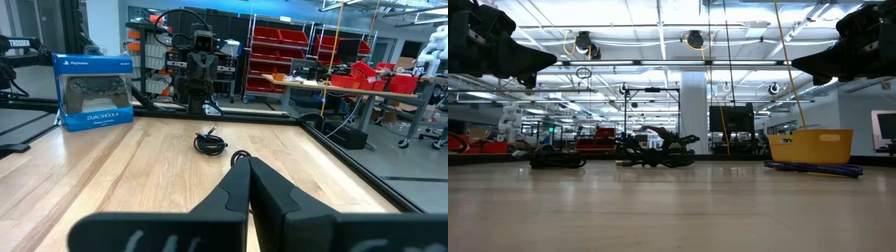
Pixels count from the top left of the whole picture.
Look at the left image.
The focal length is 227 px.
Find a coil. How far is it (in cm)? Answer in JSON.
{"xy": [209, 144], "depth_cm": 53.0}
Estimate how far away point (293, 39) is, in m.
3.969
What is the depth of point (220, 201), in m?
0.063
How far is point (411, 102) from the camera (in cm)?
270.5
